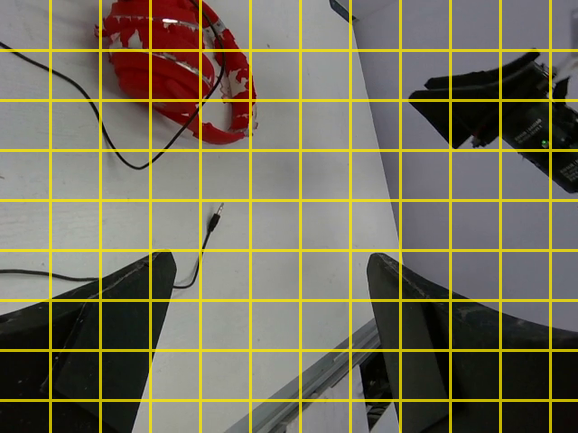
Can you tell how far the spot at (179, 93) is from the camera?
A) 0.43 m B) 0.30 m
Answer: B)
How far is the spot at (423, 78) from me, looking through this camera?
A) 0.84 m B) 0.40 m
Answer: A)
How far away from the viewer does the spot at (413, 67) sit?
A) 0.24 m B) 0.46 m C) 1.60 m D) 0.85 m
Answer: D)
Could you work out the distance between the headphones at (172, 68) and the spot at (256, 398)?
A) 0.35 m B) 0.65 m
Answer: A)
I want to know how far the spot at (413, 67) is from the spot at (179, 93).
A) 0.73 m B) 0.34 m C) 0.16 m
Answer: A)
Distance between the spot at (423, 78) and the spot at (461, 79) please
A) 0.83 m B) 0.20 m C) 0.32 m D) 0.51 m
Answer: D)
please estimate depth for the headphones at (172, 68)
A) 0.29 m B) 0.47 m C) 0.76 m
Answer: A)
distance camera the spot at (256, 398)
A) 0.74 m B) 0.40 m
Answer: B)
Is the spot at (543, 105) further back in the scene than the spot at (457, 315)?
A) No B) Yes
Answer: B)
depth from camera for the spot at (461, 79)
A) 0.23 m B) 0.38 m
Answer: B)
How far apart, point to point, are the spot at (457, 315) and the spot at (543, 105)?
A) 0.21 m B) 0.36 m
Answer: B)
